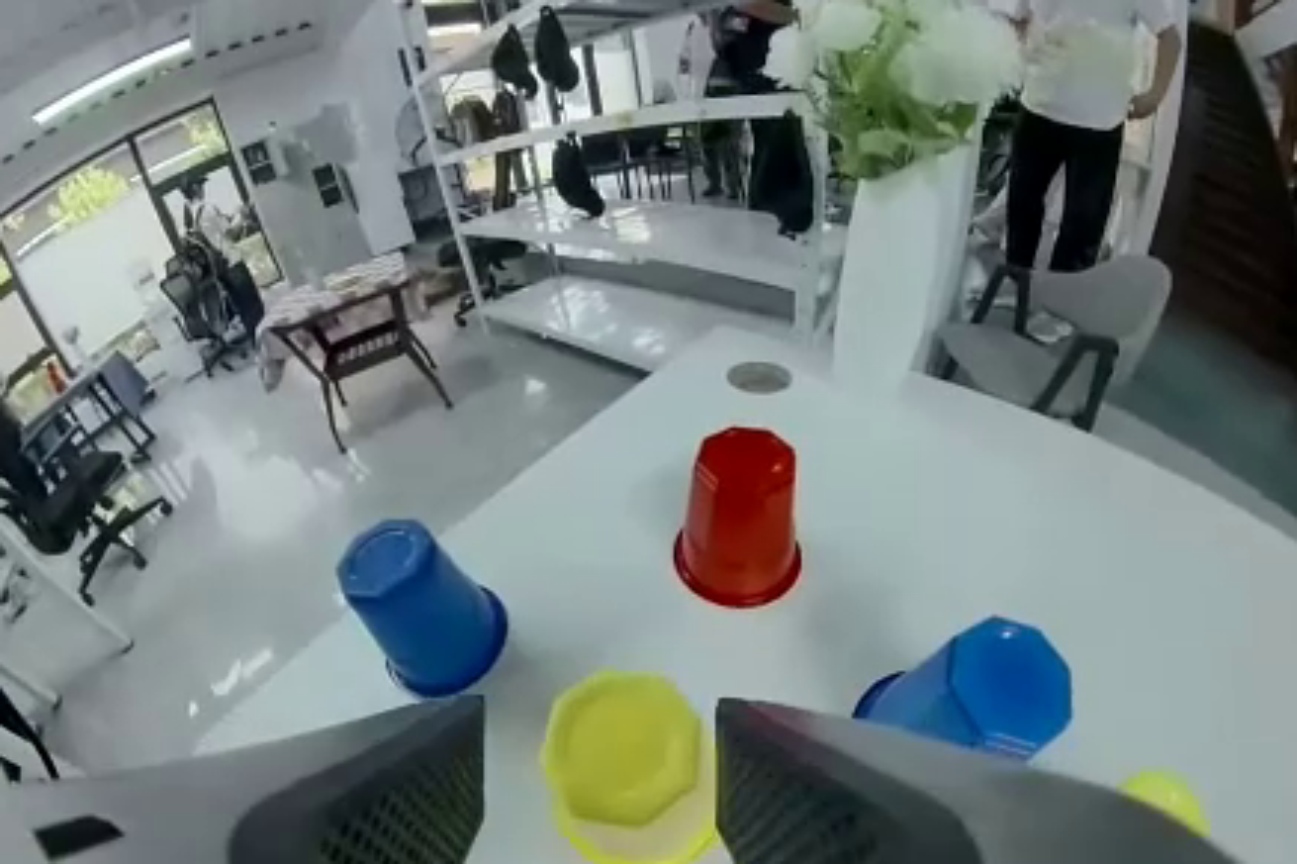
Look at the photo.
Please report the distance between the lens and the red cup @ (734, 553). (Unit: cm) 21.9 centimeters.
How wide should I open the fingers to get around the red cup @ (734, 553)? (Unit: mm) 53 millimeters.
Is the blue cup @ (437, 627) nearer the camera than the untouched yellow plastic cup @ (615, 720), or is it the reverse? The untouched yellow plastic cup.
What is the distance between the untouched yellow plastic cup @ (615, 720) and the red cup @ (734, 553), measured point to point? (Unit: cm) 10.9 centimeters.
